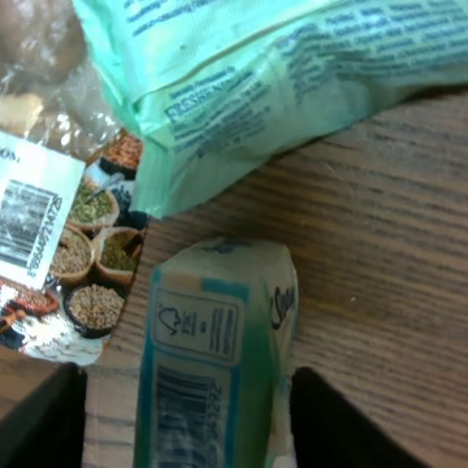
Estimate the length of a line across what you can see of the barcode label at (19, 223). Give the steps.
True size ≈ 2.3 cm
Edges: (6, 262), (33, 186)
Apparent size = √((33 − 6)² + (262 − 186)²) = 81 px
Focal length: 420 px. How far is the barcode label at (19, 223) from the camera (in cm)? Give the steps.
Distance = focal length × true size / apparent size = 420 × 2.3 / 81 = 11.9 cm
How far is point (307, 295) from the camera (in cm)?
12.7
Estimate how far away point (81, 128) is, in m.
0.12
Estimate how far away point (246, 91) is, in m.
0.09
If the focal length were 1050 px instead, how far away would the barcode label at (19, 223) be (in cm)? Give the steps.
Distance = focal length × true size / apparent size = 1050 × 2.3 / 81 = 29.8 cm
